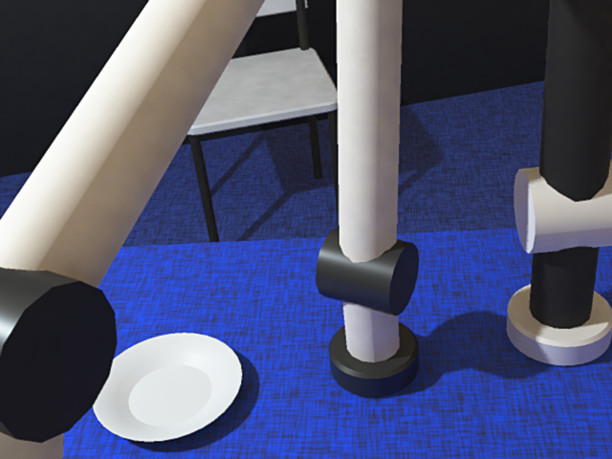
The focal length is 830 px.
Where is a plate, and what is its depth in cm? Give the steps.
Location: (168, 386)
Endpoints: (95, 410), (239, 362)
Span in pixels = √((239 − 95)² + (410 − 362)²) = 152 px
Real span ≈ 16.3 cm
Depth = focal length × real span ÷ span in pixels = 830 × 16.3 ÷ 152 = 89.0 cm
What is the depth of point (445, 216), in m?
2.525
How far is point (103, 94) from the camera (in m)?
0.433
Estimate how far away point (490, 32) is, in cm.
307.7
